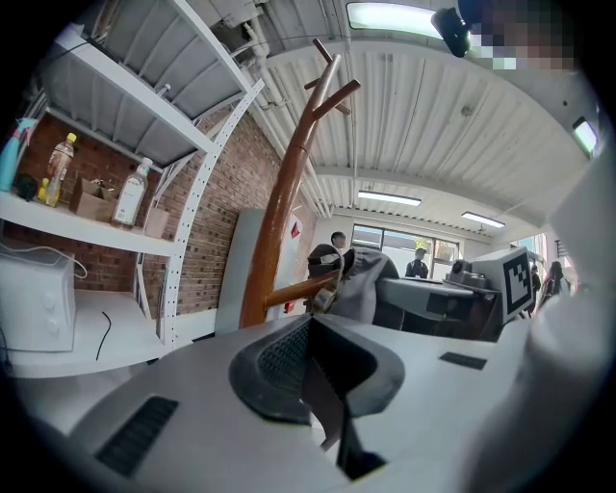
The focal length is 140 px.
Where in the image do you see any cap, and how far from the camera (in inches)? Answer: (364, 284), 5.3in
